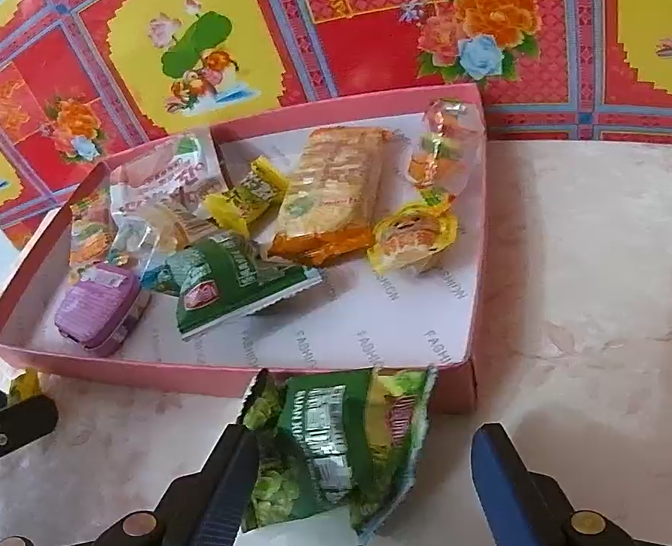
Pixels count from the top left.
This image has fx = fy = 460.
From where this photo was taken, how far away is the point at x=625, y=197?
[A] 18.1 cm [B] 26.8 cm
A
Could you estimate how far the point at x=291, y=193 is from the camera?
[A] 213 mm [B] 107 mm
A
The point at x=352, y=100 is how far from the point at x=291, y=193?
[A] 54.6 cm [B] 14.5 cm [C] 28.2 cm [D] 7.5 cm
D
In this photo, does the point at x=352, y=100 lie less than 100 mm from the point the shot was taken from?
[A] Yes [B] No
B
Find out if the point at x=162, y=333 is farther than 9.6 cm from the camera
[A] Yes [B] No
A
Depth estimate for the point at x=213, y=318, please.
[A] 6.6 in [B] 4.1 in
A
